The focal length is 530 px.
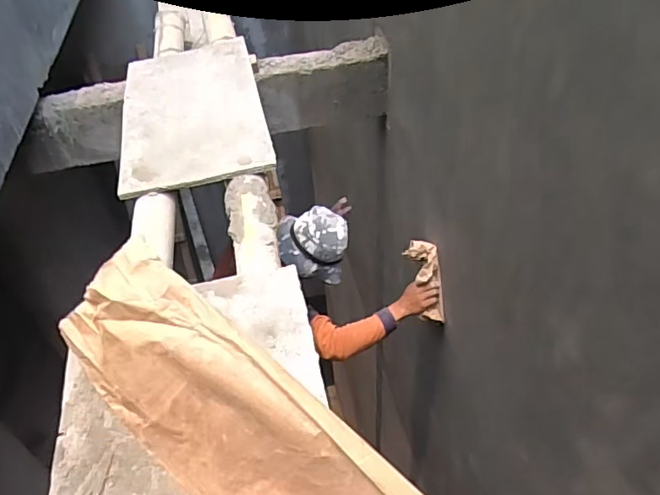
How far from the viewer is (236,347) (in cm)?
29.4

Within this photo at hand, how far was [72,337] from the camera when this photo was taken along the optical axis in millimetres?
318

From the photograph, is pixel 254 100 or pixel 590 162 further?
pixel 254 100

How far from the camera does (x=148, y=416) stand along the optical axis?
0.312 m

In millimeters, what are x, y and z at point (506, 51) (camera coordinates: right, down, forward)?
(315, -351, 939)

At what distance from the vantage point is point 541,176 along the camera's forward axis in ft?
3.046

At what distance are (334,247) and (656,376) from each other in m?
1.023

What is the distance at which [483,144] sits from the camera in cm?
112.3

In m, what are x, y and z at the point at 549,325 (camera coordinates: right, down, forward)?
(0.403, 0.143, 0.964)

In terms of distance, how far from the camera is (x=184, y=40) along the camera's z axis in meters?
1.578

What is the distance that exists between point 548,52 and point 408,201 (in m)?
0.982

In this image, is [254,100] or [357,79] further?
[357,79]

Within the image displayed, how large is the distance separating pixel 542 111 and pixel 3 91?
1.292 metres

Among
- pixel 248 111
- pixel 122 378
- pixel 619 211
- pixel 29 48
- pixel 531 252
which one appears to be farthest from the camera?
pixel 29 48

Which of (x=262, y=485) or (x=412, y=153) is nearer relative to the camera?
(x=262, y=485)

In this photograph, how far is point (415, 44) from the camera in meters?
1.377

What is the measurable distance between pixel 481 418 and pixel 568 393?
22.40 inches

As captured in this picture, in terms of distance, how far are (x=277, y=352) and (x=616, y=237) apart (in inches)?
19.34

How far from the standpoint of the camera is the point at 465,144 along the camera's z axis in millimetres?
1216

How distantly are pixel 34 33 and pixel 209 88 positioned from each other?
84.7cm

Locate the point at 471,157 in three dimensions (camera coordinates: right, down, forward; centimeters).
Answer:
(32.2, -20.5, 120.0)

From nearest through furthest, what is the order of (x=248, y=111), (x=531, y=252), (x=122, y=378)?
(x=122, y=378) → (x=531, y=252) → (x=248, y=111)

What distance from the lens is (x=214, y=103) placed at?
47.10 inches
